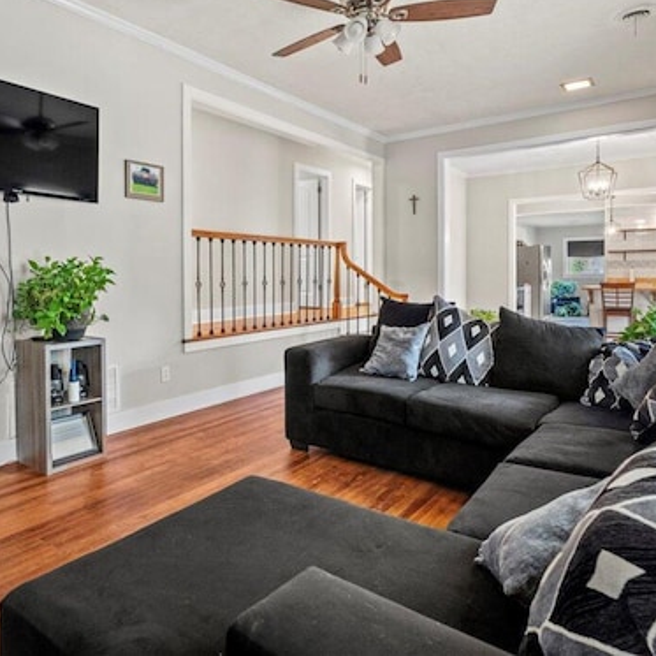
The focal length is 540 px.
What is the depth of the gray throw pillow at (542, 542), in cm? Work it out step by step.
Endpoints: (604, 480), (526, 600)
Actual size ≈ 28.2 cm
Size in pixels = √((604 - 526)² + (600 - 480)²) = 143 px
Depth = focal length · actual size / size in pixels = 540 · 28.2 / 143 = 106.5 cm
